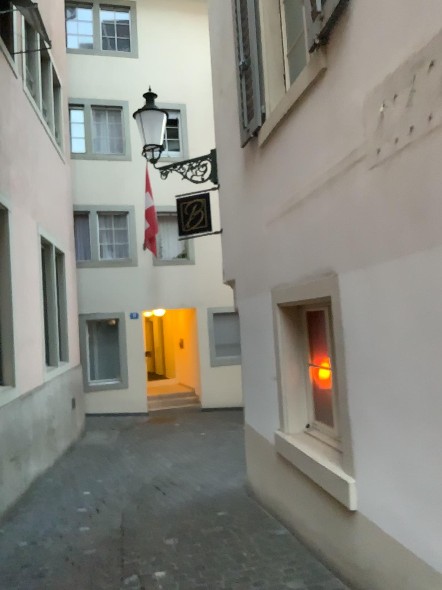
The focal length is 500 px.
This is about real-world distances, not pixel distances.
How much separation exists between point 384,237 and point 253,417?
284 centimetres

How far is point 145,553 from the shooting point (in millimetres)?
3768

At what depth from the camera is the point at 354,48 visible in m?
2.57

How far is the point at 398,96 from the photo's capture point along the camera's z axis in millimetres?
2186

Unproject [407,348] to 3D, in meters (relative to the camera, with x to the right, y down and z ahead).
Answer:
(0.84, 0.27, 2.22)

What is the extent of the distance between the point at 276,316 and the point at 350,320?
1.52 m

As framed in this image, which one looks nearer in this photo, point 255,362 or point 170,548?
point 170,548

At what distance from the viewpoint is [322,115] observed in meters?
3.04

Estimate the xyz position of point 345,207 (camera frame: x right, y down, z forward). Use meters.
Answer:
(0.70, -0.45, 2.78)

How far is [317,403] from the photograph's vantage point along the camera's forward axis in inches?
151

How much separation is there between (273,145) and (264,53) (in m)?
0.83

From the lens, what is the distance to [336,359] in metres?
3.00

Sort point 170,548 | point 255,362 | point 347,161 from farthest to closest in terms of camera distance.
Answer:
1. point 255,362
2. point 170,548
3. point 347,161

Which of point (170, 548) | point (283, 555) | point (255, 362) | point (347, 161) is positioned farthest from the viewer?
point (255, 362)

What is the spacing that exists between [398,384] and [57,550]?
3.13 meters

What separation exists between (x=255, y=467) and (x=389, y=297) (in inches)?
119

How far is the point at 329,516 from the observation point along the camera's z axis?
313 cm

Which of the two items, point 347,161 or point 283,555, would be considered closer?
point 347,161

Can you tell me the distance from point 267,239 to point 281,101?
110cm

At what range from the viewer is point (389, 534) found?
2.44m

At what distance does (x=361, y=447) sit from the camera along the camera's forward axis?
2.69 metres

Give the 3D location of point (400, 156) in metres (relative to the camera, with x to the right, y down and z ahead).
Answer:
(0.80, -0.58, 2.20)
